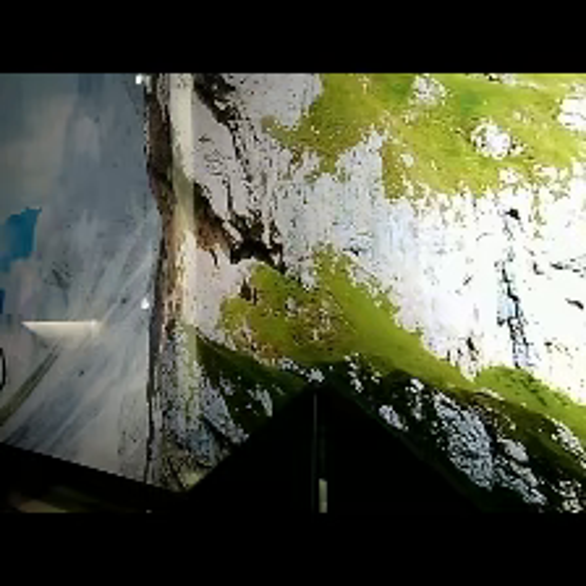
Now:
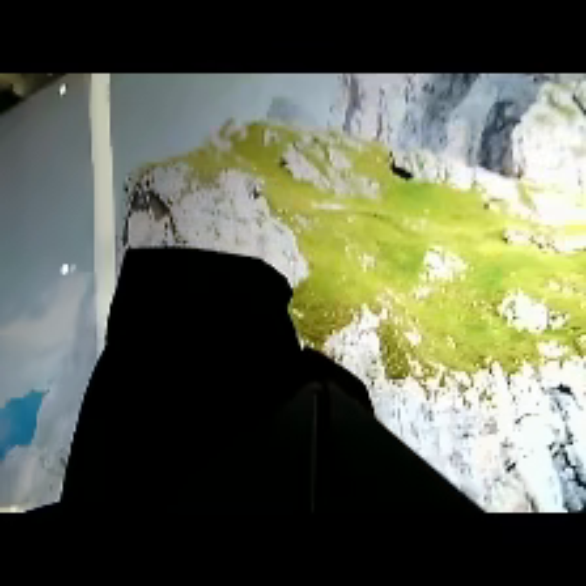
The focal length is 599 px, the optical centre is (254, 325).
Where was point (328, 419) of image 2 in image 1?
on the gripper
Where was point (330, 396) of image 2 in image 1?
on the gripper
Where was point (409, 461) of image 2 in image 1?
on the gripper
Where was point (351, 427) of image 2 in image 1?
on the gripper
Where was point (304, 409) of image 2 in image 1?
on the gripper
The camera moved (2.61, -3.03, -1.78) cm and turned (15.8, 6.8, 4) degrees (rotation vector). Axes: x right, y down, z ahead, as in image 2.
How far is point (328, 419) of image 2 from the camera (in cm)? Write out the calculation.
Same point in image 1: it moves with the camera, so can't triangulate
Estimated depth ≈ 13.9 cm
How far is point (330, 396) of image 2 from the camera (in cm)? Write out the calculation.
Same point in image 1: it moves with the camera, so can't triangulate
Estimated depth ≈ 15.0 cm
